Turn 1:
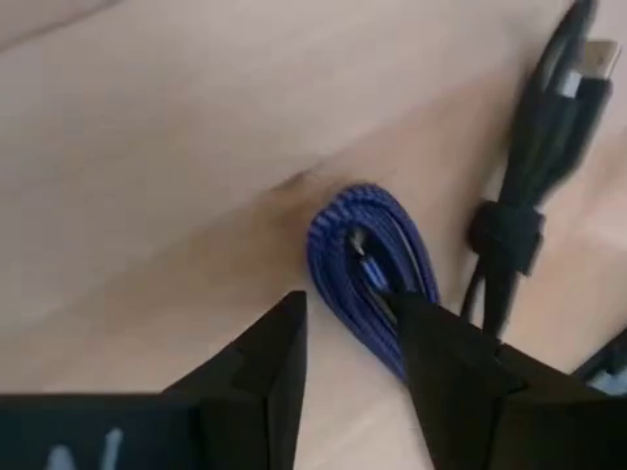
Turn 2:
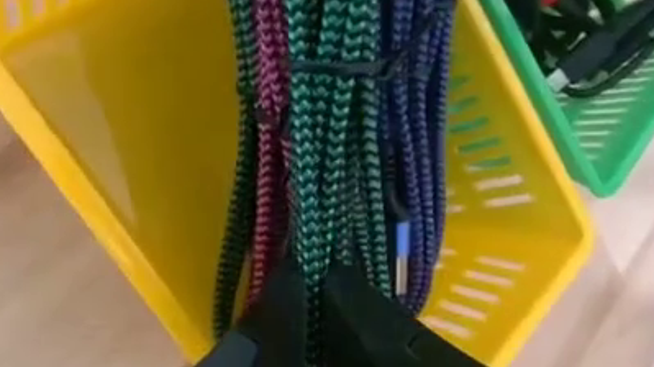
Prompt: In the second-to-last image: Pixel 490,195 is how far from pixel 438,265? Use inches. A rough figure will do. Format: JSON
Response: {"estimate_in": 1}

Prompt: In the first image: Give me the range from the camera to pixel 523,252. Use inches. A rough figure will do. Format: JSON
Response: {"estimate_in": 5}

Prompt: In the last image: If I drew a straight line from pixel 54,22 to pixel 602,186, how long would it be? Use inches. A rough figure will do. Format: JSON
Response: {"estimate_in": 7}

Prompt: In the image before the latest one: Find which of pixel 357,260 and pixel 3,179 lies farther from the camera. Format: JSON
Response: {"estimate": "pixel 357,260"}

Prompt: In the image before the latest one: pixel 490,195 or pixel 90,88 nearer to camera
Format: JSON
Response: {"estimate": "pixel 90,88"}

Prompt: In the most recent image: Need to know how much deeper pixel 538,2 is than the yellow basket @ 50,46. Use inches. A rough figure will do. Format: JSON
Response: {"estimate_in": 2}

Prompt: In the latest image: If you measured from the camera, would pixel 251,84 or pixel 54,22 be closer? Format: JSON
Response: {"estimate": "pixel 251,84"}

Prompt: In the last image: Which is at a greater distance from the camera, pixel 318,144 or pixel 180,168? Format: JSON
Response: {"estimate": "pixel 180,168"}

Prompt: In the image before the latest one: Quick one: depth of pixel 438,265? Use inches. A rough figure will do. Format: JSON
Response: {"estimate_in": 5}

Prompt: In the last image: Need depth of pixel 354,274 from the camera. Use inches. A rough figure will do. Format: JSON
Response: {"estimate_in": 4}

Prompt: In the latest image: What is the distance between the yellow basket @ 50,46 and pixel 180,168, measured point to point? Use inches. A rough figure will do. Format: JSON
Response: {"estimate_in": 2}

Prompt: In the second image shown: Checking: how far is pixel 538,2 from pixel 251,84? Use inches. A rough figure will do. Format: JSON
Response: {"estimate_in": 5}

